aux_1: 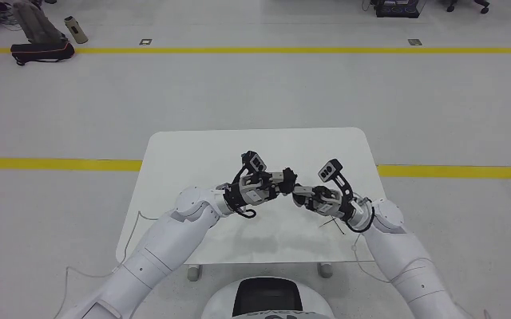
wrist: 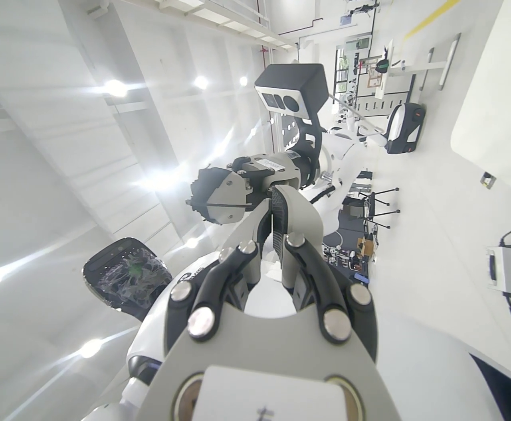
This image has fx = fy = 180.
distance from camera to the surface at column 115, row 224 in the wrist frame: 380 centimeters.
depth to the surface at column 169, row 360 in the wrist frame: 5 centimeters.
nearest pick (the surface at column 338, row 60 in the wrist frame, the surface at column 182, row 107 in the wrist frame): The surface at column 182, row 107 in the wrist frame.
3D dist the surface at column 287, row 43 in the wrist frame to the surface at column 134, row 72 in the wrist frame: 540 centimeters.
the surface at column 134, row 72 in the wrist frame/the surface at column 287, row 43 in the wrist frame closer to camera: The surface at column 134, row 72 in the wrist frame.
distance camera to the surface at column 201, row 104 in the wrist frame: 512 centimeters.
